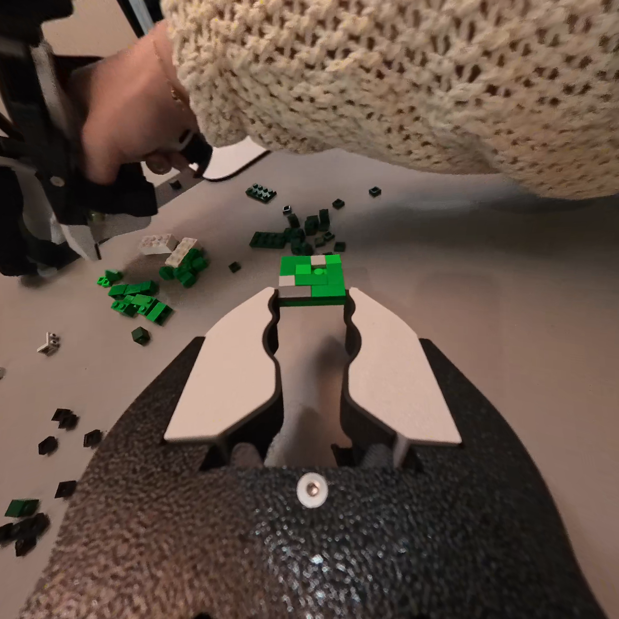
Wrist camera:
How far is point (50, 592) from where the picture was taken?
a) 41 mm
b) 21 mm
a
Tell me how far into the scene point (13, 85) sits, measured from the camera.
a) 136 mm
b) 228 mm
a
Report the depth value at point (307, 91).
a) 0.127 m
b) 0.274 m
a
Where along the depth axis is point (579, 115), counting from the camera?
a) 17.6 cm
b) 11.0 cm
b
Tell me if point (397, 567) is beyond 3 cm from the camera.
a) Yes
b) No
a
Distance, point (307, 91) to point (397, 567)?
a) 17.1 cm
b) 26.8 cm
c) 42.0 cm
a
